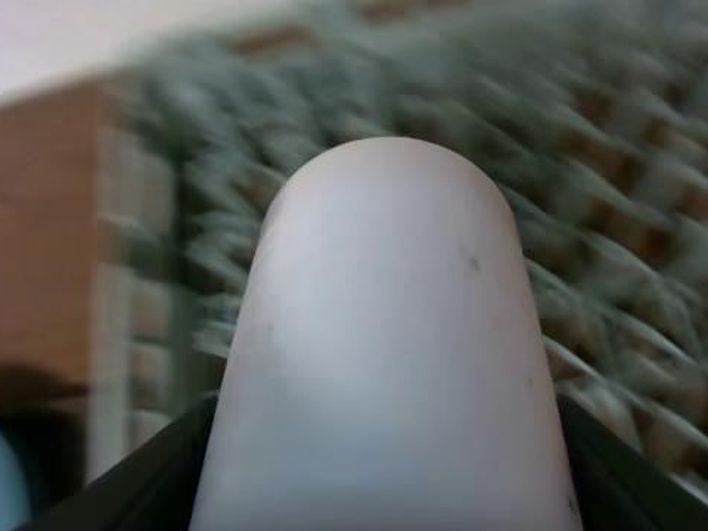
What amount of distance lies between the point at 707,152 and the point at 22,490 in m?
0.490

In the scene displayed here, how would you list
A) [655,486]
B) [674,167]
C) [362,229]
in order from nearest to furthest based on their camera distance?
[655,486]
[362,229]
[674,167]

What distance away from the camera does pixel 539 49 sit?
1.104 ft

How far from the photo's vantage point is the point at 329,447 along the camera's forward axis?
0.068 m

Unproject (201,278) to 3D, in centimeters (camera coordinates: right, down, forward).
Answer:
(-11.0, 0.9, 35.1)

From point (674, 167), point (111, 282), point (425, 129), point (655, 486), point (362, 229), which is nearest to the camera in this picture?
point (655, 486)

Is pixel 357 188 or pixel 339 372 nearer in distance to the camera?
pixel 339 372

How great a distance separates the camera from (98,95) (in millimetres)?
470

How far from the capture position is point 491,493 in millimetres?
65

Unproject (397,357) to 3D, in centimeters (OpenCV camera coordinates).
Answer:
(0.7, 1.4, 7.5)

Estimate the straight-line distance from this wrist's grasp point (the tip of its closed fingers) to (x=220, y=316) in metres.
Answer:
0.272

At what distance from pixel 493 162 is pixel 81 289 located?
34.2 centimetres

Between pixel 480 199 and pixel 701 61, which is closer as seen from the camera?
pixel 480 199

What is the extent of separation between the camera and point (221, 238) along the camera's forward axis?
1.209ft

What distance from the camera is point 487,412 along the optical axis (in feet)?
0.238

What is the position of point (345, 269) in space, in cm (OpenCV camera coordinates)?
(-0.1, 0.1, 8.6)

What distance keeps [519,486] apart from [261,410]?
40 millimetres

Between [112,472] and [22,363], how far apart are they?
1.295 ft

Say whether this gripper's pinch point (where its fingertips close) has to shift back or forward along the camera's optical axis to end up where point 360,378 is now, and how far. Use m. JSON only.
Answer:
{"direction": "back", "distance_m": 0.022}

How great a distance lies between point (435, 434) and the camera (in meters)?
0.069

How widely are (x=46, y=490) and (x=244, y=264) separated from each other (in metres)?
0.204

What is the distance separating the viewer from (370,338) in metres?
0.077

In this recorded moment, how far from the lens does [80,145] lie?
455mm

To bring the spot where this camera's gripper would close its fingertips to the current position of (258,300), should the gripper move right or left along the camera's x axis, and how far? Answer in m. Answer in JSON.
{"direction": "left", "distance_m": 0.023}

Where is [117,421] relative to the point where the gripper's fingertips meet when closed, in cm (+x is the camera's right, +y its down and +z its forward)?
(-12.5, 4.5, 15.5)

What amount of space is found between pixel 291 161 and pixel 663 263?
27.1 centimetres

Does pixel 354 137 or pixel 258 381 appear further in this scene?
pixel 354 137
